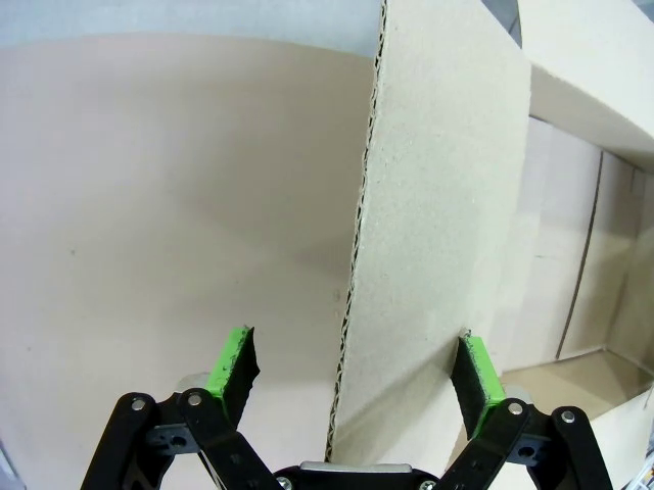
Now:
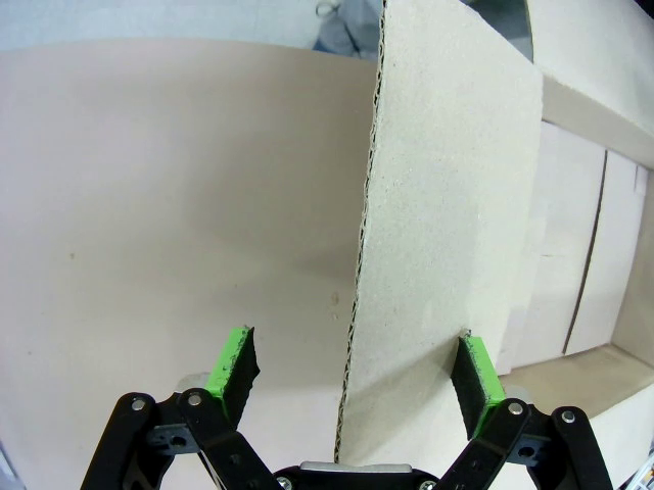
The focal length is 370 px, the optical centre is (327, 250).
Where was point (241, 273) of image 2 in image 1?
[241, 269]
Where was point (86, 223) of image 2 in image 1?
[86, 219]
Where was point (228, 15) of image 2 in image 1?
[228, 12]
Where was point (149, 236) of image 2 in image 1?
[149, 232]
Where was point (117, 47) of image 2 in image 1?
[117, 44]
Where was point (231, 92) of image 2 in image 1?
[231, 88]
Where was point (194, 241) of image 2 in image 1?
[194, 237]
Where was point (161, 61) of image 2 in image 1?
[162, 58]
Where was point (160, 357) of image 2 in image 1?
[160, 355]
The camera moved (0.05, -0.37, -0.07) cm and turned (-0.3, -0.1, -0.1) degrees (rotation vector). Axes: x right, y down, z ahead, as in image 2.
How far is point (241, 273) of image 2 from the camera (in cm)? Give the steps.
Match in image 1: (241, 269)
Lens distortion: small
Corrected for the turn = (241, 269) rotated by (0.3, 0.1, 0.1) degrees = (242, 267)
Shift in y = 267 - 273 = -6 px, too small to triangulate
Estimated depth: about 25.2 cm
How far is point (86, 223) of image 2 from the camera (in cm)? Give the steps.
Match in image 1: (86, 219)
Lens distortion: too large to triangulate
Estimated depth: about 21.2 cm
